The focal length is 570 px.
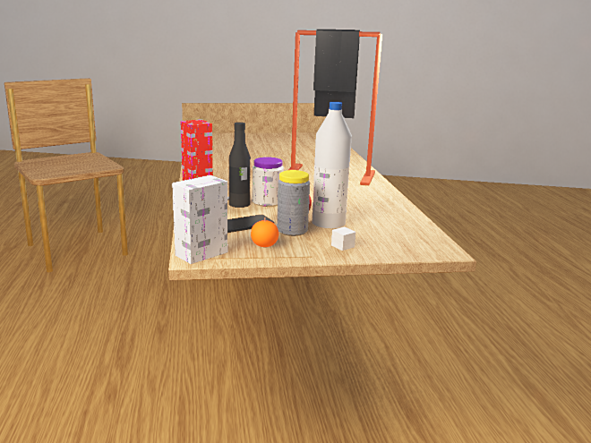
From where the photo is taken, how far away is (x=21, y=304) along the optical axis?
2376 mm

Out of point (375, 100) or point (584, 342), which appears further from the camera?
point (584, 342)

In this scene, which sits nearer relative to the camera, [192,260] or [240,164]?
[192,260]

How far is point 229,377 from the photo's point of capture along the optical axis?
1.973 metres

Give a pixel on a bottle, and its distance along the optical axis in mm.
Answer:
(331, 170), 1421 mm

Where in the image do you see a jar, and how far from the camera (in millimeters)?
[293,202], 1370 millimeters

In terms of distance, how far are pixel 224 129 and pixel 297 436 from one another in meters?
1.395

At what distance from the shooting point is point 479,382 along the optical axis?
2.019 m

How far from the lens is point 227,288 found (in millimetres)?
2601

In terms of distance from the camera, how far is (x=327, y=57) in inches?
71.42

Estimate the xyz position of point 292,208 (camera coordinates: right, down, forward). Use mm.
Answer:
(-8, -30, 1376)

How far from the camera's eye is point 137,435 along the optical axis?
5.510 feet

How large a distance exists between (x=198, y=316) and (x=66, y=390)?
633mm

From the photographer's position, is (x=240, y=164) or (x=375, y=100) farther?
(x=375, y=100)

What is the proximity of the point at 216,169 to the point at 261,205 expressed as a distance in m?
0.433

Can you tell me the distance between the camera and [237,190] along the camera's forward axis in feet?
5.168

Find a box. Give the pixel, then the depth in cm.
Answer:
[200,218], 121.1 cm

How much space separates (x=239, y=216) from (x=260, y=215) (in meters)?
0.057

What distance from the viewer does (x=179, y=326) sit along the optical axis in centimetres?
227.3

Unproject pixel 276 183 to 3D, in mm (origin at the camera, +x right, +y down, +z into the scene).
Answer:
(-54, -107, 1588)
